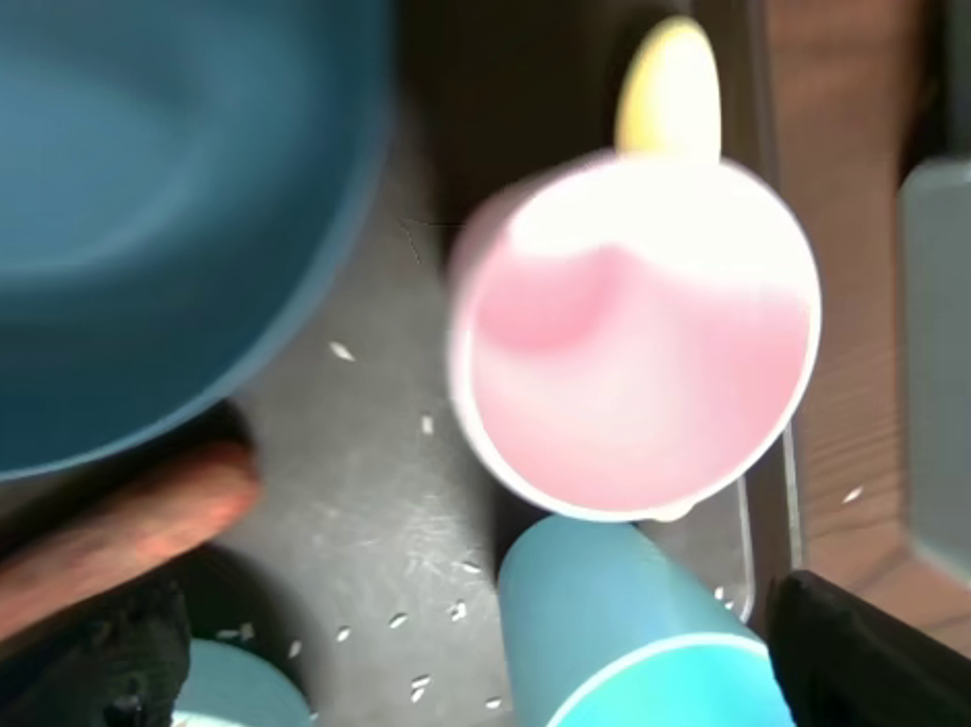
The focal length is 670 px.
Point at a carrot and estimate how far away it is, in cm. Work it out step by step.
Position in the image: (166, 515)
Edge pixels: (34, 543), (69, 607)
Apparent size = √((69 − 34)² + (607 − 543)²) = 73 px
Real size ≈ 2.1 cm
Depth = focal length × real size / apparent size = 670 × 2.1 / 73 = 19.3 cm
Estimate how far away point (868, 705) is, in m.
0.071
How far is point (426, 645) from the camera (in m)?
0.247
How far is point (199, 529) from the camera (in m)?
0.191
